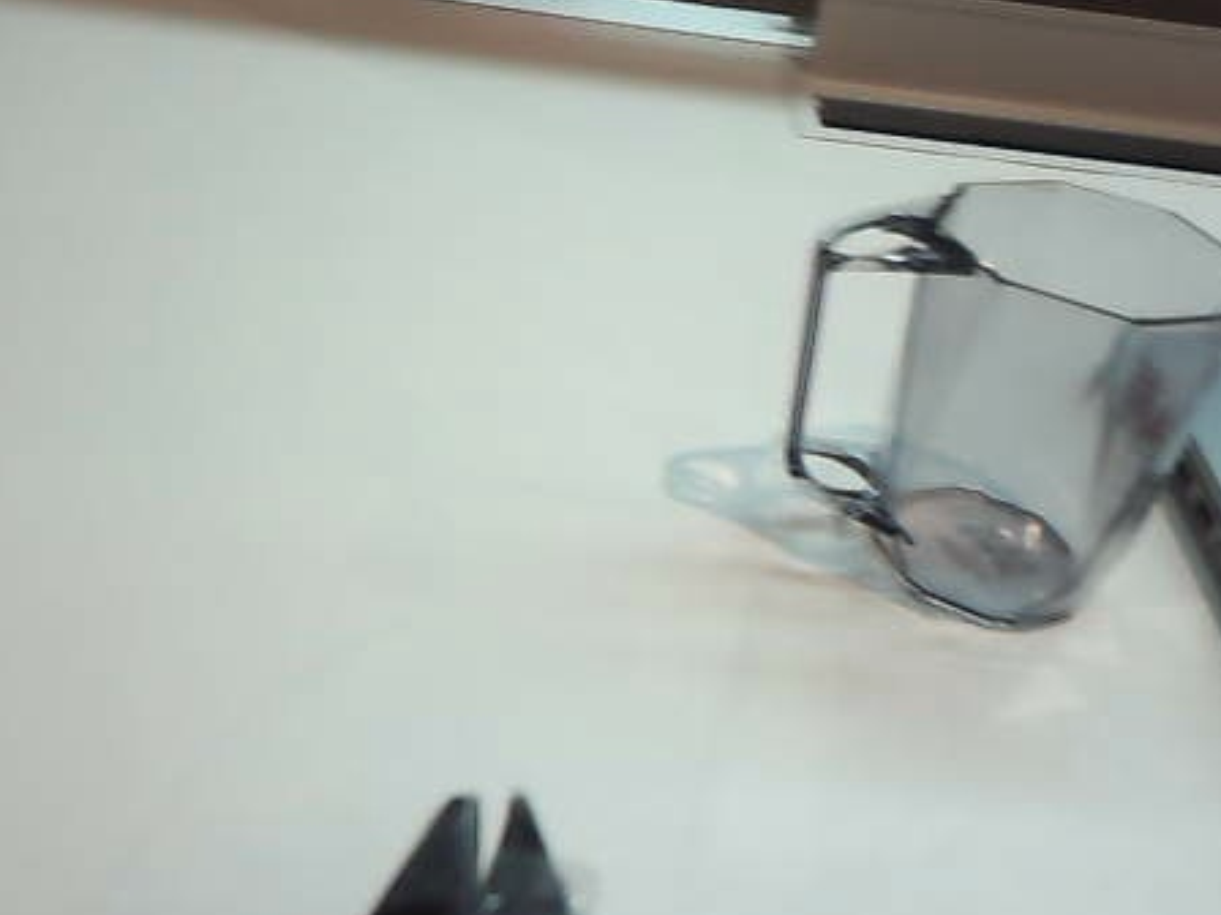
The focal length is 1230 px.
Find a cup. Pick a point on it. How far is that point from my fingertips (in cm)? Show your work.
Where the fingertips would meet: at (488, 844), depth ≈ 9.5 cm
Cup: at (1080, 317), depth ≈ 28.3 cm
Forward = object depth − fingertip depth = 28.3 − 9.5 = 18.8 cm
Right of the fingertips ≈ 11.7 cm
Down from the fingertips ≈ -4.5 cm
Distance = √(forward² + right² + down²) = √(18.8² + 11.7² + (-4.5)²) = 22.6 cm
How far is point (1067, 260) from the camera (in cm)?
34.6
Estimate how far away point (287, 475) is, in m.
0.361
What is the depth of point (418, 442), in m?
0.381
